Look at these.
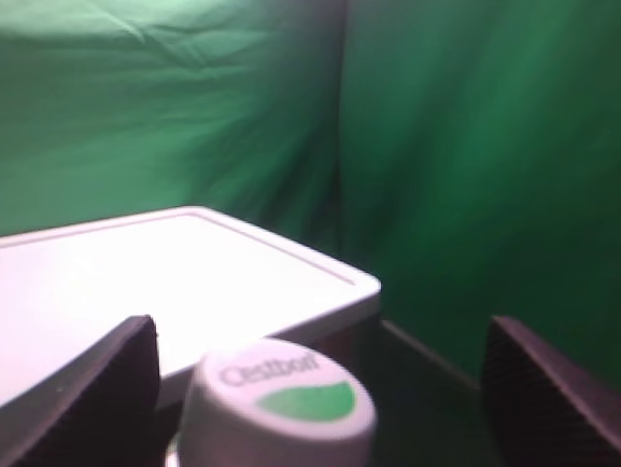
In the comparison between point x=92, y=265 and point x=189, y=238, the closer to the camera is point x=92, y=265.
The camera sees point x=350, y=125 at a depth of 0.595 m.
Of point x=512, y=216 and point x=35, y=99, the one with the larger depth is point x=512, y=216.
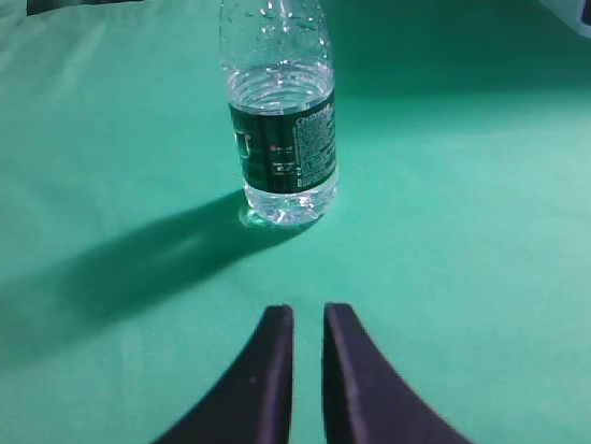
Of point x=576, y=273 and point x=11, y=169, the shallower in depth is point x=576, y=273.
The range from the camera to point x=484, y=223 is 0.325 m.
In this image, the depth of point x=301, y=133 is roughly 0.284 m.
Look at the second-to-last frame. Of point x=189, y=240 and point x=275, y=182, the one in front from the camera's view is point x=189, y=240.
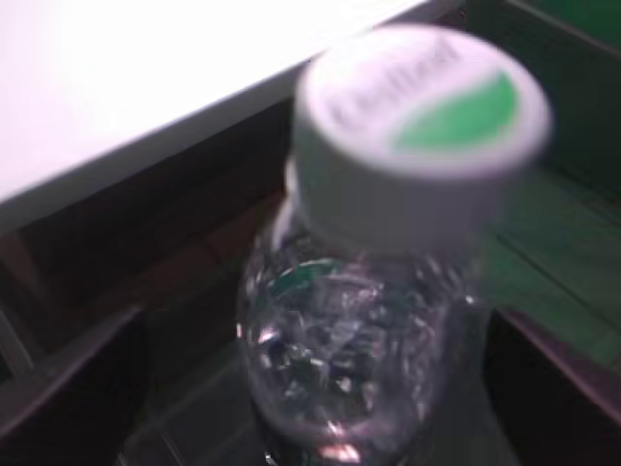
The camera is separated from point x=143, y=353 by 0.117 m.
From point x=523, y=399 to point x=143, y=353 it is 0.087 m.
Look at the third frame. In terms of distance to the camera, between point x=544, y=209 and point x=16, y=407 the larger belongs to point x=544, y=209.
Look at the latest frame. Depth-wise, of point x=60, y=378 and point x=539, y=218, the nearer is point x=60, y=378.
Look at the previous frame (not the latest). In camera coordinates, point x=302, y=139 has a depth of 0.286 m.
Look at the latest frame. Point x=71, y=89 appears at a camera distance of 0.238 m.
